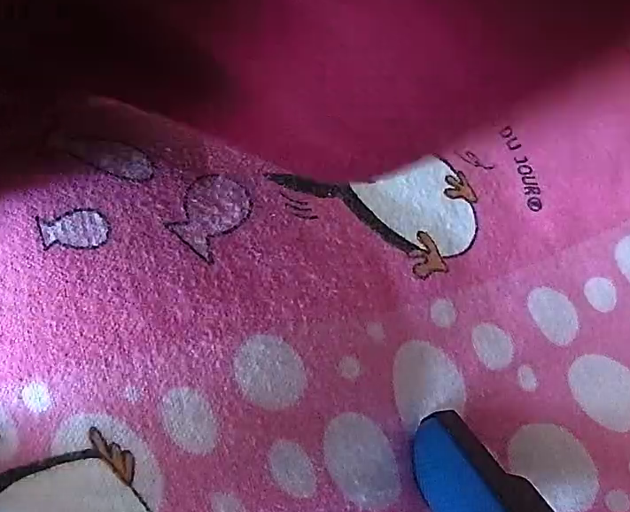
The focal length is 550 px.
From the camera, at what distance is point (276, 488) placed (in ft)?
0.303

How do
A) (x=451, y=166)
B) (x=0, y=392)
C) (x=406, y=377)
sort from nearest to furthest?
(x=0, y=392), (x=406, y=377), (x=451, y=166)

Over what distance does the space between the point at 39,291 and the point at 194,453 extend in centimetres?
4.2

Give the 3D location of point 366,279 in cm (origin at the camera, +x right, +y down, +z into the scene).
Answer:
(1.1, 0.5, 11.5)

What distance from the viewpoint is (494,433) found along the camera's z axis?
0.109 metres

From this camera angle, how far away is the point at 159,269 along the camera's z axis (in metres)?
0.101

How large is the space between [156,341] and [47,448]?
2.9cm

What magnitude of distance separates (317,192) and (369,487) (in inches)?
2.46

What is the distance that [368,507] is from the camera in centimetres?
9.5

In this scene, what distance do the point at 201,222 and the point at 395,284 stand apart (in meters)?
0.043

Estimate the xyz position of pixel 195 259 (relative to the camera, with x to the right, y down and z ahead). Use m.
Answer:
(-0.023, 0.001, 0.103)

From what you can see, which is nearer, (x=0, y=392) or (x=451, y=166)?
(x=0, y=392)

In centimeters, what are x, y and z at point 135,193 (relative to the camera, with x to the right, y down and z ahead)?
(-3.6, -1.3, 10.5)

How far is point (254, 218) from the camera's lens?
0.112 meters

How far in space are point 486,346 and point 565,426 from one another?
0.027 m

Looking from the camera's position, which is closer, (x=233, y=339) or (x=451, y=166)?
(x=233, y=339)

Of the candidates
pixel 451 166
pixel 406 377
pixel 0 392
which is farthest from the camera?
pixel 451 166

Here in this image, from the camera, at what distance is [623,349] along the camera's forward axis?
122mm

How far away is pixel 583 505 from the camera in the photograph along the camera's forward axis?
10.2 centimetres

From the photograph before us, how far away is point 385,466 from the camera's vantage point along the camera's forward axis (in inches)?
3.93

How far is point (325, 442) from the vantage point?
0.322ft

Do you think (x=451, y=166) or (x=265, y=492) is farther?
(x=451, y=166)
